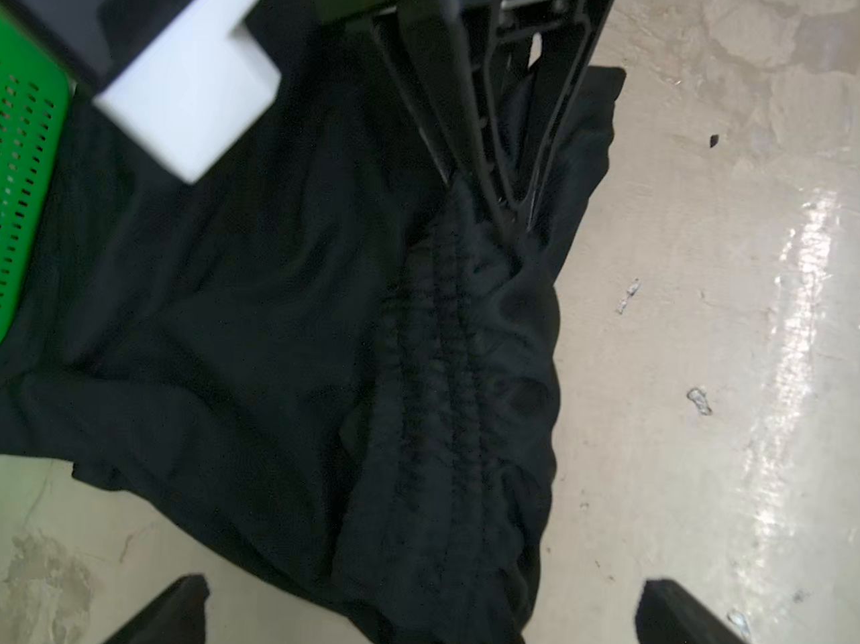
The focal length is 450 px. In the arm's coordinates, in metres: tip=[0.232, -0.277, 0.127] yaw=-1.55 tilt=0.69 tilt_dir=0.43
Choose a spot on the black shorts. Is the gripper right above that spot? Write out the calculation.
Black shorts: at (225, 316)
Going straight down, the gripper lands at: (492, 537)
Gap right in the image ≈ -0.152 m
Gap up in the image ≈ 0.089 m
Image right, in the arm's axes = (cos(yaw), sin(yaw)) = (cos(-1.55), sin(-1.55)) = (0.021, -1.000)
Image up, in the arm's axes = (-sin(yaw), cos(yaw)) = (1.000, 0.021)
Move = gap right * image right + gap up * image up = -0.152 * (0.021, -1.000) + 0.089 * (1.000, 0.021) = (0.086, 0.154) m
Target = tip + move = (0.232, -0.277) + (0.086, 0.154) = (0.318, -0.123) m
Length of the move = sqrt(0.086^2 + 0.154^2) = 0.176 m
Lined up (within 0.02 m)? 0.176 >= 0.02, so no
